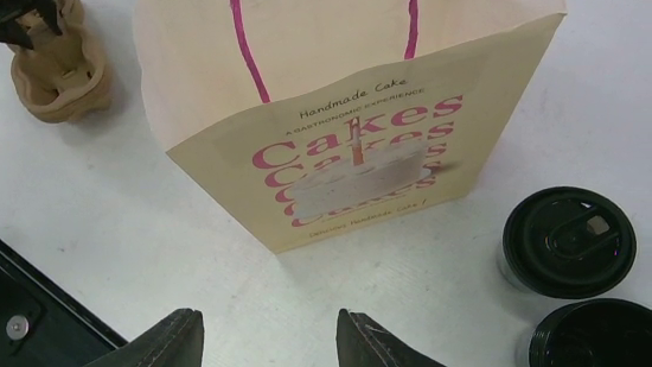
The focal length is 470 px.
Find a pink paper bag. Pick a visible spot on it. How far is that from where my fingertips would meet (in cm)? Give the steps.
Where the fingertips would meet: pixel (261, 293), depth ≈ 14.9 cm
Pink paper bag: pixel (356, 107), depth ≈ 26.0 cm
Forward = object depth − fingertip depth = 26.0 − 14.9 = 11.1 cm
Right of the fingertips ≈ 5.1 cm
Down from the fingertips ≈ -9.0 cm
Distance = √(forward² + right² + down²) = √(11.1² + 5.1² + (-9.0)²) = 15.2 cm
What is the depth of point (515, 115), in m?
0.47
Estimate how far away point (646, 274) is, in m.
0.42
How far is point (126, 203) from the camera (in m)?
0.56
